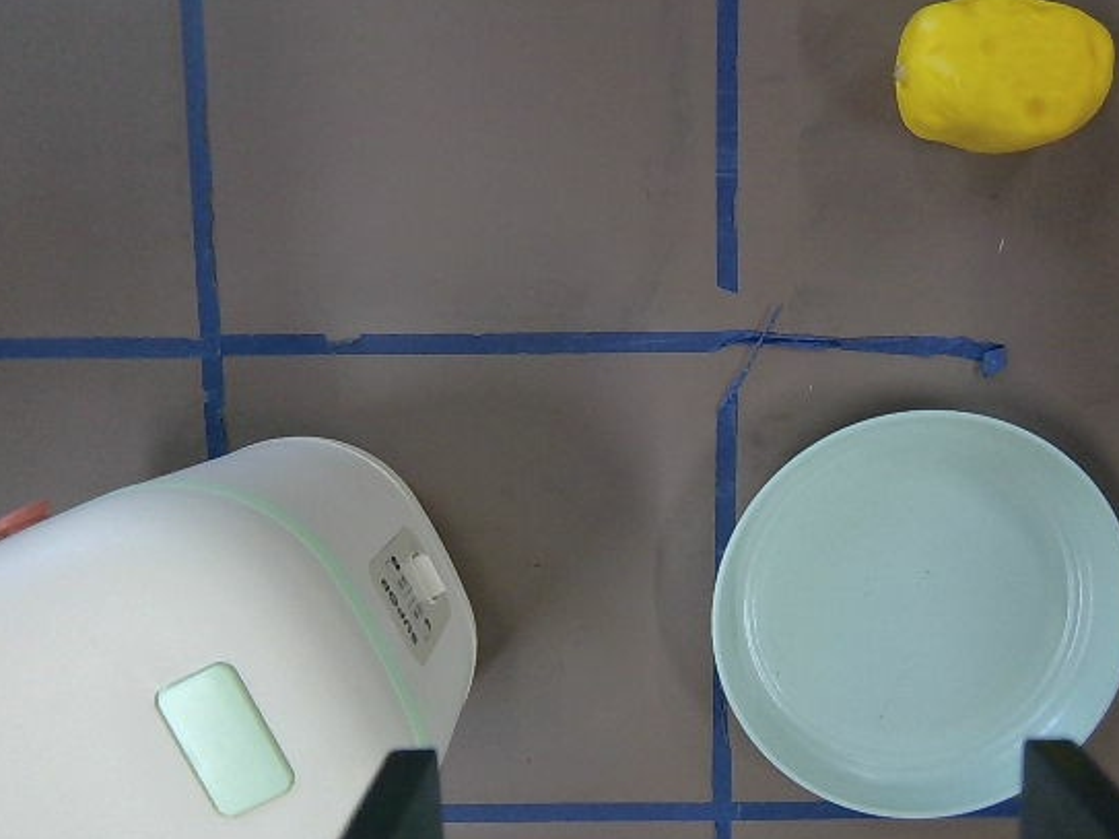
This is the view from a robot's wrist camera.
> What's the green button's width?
I'd estimate 0.026 meters.
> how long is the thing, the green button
That's around 0.044 meters.
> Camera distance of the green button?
0.282 meters.
